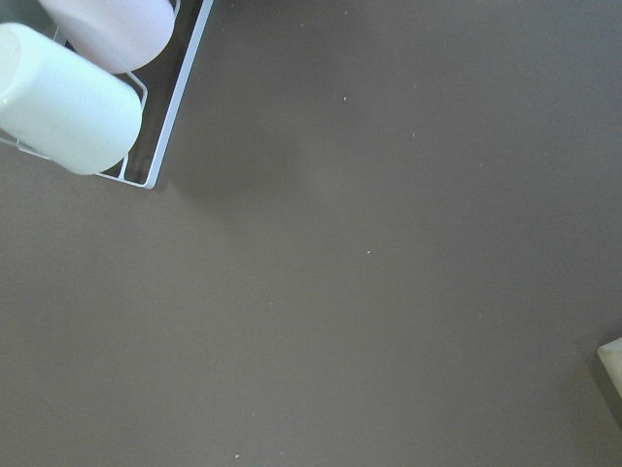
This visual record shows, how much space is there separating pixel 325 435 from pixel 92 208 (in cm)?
28.1

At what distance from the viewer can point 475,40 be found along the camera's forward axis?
37.6 centimetres

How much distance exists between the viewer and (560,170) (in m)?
0.361

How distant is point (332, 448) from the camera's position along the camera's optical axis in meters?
0.366

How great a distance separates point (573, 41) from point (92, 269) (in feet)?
1.479

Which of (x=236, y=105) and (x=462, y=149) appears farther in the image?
(x=236, y=105)

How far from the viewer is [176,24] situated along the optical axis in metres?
0.402

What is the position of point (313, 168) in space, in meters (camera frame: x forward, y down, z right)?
(0.384, -0.057, 0.002)

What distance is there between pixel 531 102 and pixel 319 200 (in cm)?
19.0

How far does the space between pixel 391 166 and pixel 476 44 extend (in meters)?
0.124

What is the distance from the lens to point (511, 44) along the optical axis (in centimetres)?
37.3

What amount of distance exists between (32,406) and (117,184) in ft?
0.688

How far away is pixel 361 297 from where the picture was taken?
14.64 inches

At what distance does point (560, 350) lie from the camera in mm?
351

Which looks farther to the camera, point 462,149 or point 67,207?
point 67,207

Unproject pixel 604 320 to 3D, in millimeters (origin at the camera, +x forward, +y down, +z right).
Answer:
(349, 65, 228)

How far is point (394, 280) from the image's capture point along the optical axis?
0.370m

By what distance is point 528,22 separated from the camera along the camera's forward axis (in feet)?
1.222

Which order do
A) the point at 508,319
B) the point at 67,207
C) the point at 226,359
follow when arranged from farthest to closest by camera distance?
the point at 67,207 > the point at 226,359 > the point at 508,319

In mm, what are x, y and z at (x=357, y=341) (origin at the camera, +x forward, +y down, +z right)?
(370, 86, 37)

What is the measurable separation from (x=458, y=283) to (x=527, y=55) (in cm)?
19.5

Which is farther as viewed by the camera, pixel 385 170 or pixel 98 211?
pixel 98 211

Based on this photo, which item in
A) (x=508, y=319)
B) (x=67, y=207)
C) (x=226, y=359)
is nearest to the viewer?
(x=508, y=319)
